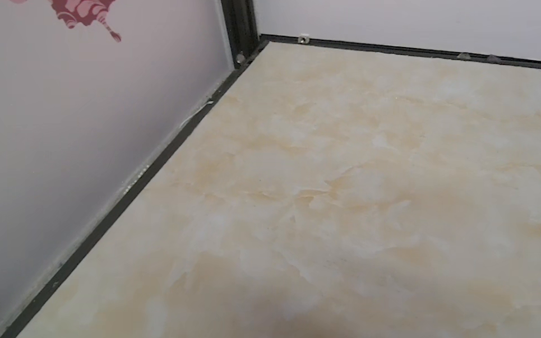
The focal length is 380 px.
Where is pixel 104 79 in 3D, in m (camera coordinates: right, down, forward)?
(-0.148, -0.074, 0.332)

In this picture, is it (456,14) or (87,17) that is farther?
(456,14)

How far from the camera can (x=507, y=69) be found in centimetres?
34.8

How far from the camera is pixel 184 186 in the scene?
29.4cm

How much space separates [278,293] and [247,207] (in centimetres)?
6.9

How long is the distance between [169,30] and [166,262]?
24.2 centimetres

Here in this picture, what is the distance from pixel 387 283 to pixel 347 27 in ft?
1.04

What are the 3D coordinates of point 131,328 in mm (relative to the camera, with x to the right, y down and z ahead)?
(-81, 87, 218)

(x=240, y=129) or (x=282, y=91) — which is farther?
(x=282, y=91)

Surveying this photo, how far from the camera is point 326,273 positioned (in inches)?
8.98

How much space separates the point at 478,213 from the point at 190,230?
191 mm

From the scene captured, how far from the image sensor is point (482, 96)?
12.88 inches

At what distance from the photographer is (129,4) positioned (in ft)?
1.12

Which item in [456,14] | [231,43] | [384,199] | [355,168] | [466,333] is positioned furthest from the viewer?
[231,43]

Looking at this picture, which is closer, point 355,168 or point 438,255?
point 438,255

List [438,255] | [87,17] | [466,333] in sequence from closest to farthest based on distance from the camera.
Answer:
[466,333]
[438,255]
[87,17]

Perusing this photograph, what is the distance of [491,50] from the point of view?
15.57 inches

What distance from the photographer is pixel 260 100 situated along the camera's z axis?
0.36 meters

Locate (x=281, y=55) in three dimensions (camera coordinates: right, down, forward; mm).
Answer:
(12, -119, 421)

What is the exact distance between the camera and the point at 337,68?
1.271 feet

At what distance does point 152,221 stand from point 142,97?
14.9 centimetres

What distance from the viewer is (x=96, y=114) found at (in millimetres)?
331

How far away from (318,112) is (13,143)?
244 millimetres
